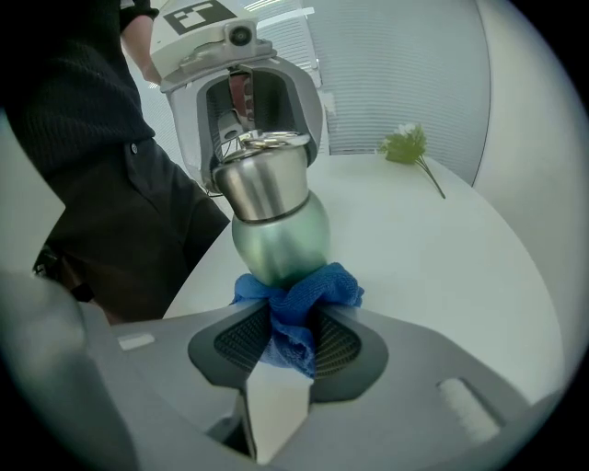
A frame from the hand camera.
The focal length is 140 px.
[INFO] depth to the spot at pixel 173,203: 20.5 cm.
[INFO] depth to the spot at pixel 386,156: 38.7 cm.
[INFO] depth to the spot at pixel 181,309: 15.2 cm.
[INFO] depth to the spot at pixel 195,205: 24.5 cm.
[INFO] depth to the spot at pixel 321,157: 51.1 cm.
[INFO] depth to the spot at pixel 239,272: 18.3 cm.
